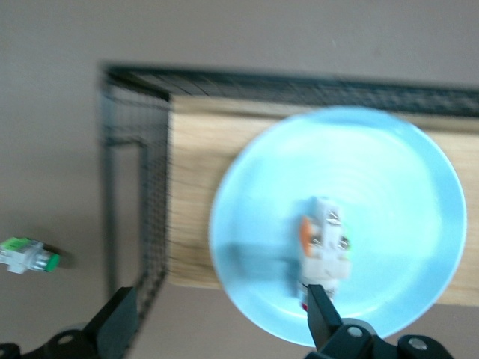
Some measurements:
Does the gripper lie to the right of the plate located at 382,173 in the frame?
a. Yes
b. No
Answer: b.
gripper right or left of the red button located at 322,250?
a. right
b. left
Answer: b.
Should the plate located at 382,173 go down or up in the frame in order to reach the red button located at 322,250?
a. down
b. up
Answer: a.
